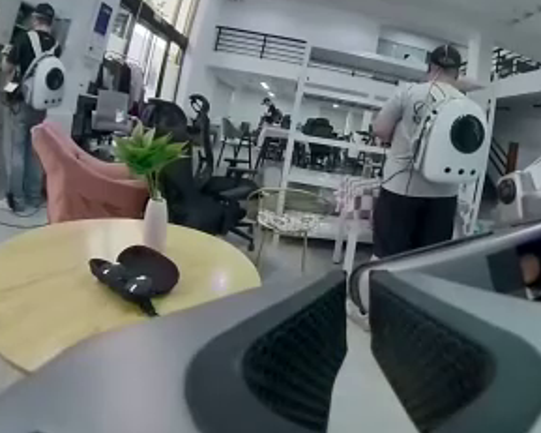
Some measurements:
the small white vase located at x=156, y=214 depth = 27 inches
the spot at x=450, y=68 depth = 46 inches
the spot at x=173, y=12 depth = 208 inches
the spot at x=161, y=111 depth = 57 inches
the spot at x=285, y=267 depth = 92 inches
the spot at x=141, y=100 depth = 182 inches
